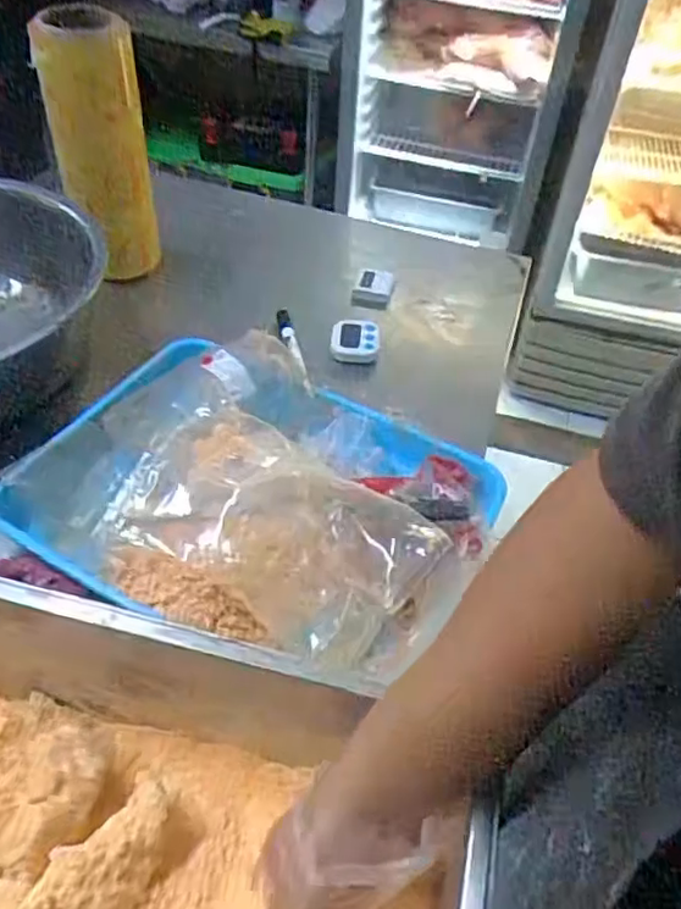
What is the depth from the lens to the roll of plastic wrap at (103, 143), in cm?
91.1
